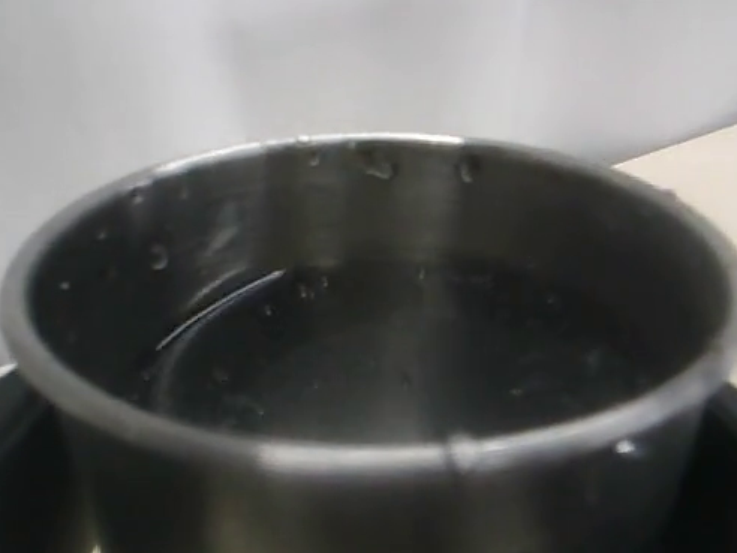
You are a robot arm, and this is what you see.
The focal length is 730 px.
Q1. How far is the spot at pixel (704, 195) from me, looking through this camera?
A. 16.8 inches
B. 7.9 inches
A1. A

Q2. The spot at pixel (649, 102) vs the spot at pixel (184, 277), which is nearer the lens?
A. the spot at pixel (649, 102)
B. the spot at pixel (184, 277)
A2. B

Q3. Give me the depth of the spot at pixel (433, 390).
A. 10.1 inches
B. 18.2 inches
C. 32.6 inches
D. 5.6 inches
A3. D

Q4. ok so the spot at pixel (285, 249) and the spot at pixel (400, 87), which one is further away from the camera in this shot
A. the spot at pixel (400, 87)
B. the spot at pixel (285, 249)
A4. A

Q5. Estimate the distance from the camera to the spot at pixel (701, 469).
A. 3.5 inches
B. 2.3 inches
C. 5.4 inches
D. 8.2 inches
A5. A

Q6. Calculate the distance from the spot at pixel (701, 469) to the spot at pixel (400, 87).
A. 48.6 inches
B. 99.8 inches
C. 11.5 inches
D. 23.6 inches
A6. C

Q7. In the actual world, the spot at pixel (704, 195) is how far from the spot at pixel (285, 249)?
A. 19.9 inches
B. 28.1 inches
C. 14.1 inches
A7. C

